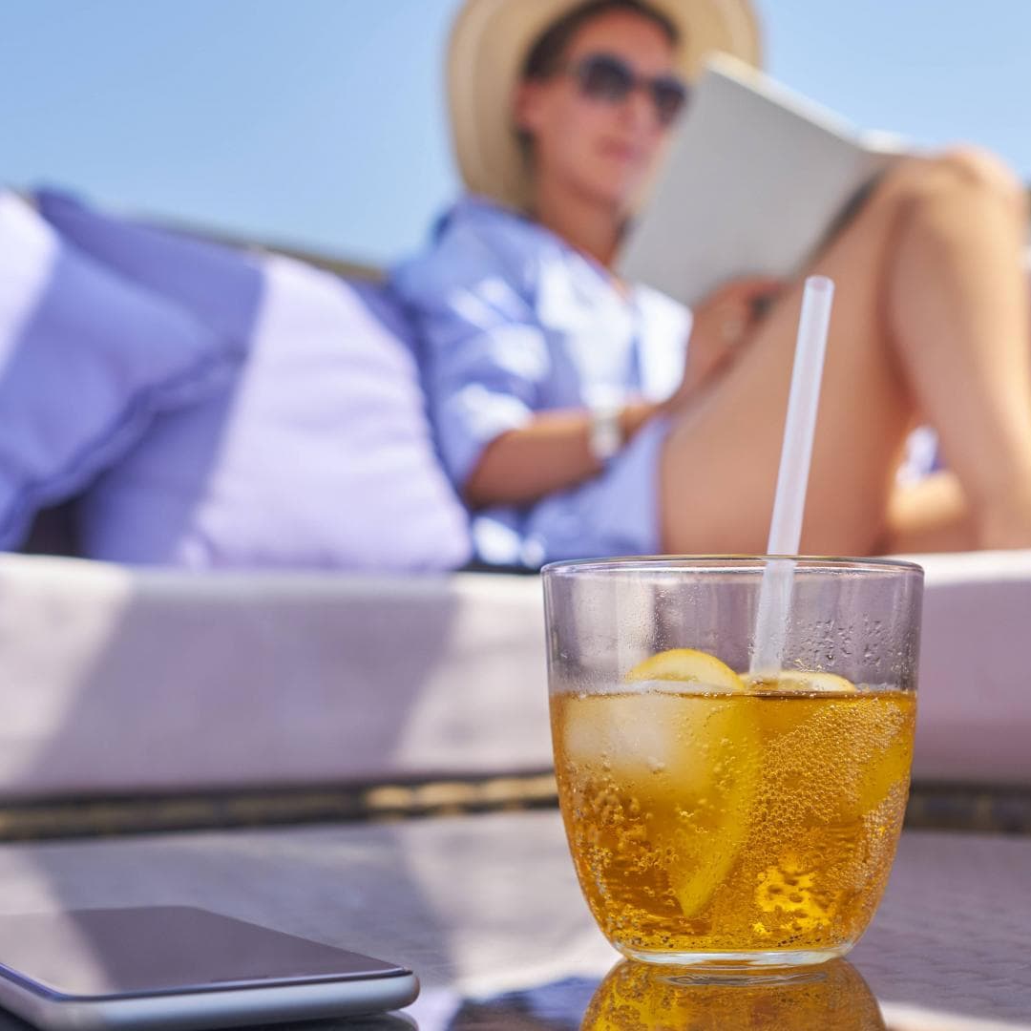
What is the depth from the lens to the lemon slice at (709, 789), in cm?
40.3
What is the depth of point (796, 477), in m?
0.48
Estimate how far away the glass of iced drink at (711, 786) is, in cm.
41.0
